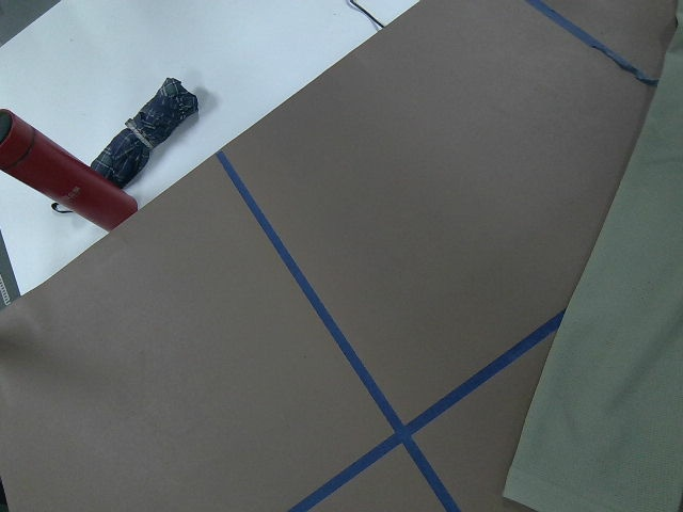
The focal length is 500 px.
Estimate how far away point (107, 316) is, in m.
0.581
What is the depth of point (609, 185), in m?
0.472
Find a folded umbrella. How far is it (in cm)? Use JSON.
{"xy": [144, 132], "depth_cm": 78.8}
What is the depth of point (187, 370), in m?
0.527
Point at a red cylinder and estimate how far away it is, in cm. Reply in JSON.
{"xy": [59, 164], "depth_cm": 65.1}
